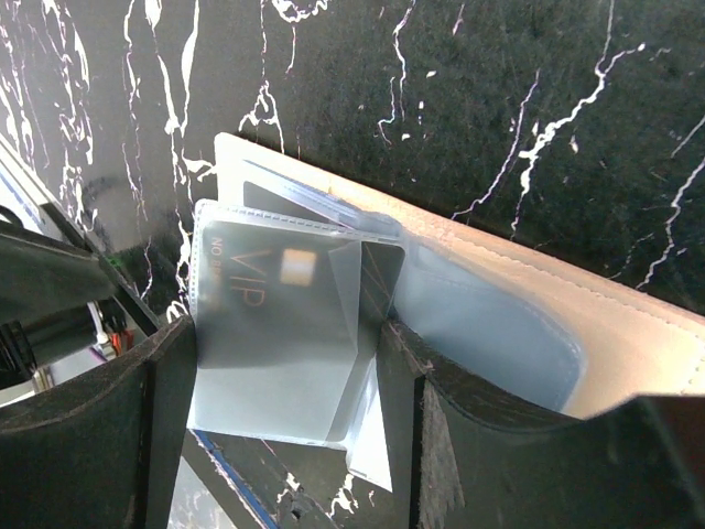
(1) Determine whether the spot at pixel x=196, y=60 or the spot at pixel x=24, y=338 is closer to the camera.
Solution: The spot at pixel x=196, y=60
(2) Estimate the distance from the camera to the spot at pixel x=13, y=157.
Solution: Around 40.2 cm
(3) Between the spot at pixel x=241, y=162 and the spot at pixel x=215, y=381, which is further from where the shot was taken?
Solution: The spot at pixel x=241, y=162
(4) What's the camera's distance to the spot at pixel x=95, y=163?
Solution: Around 27.5 cm
(5) Not the pixel distance, the real one: how far is the spot at pixel x=241, y=162 from the spot at pixel x=24, y=338?
Solution: Around 23.1 cm
(6) distance from camera to the spot at pixel x=136, y=187?
Solution: Around 24.8 cm
(7) How long would a straight line from the spot at pixel x=215, y=381 to the spot at pixel x=95, y=163 be?
Solution: Around 19.8 cm
